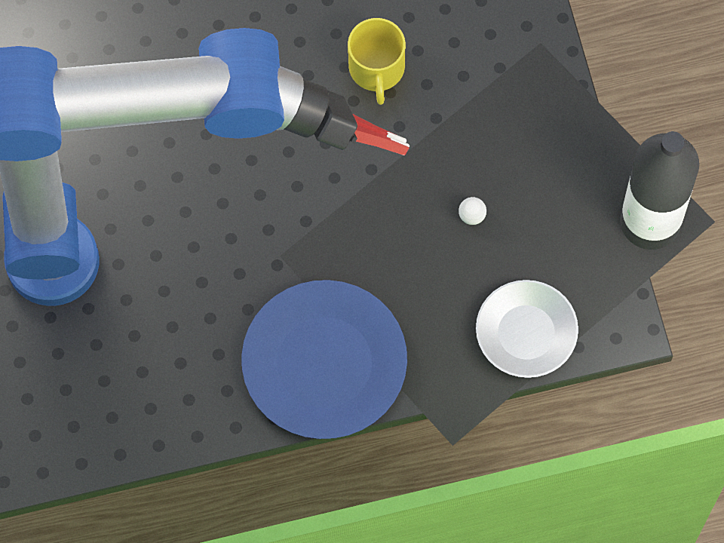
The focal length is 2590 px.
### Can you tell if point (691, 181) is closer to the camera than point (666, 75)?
Yes

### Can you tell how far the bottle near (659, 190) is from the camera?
3.5 m

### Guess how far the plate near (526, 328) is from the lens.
3.7 m

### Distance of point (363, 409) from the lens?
3.6 m

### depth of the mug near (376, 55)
3.8 m

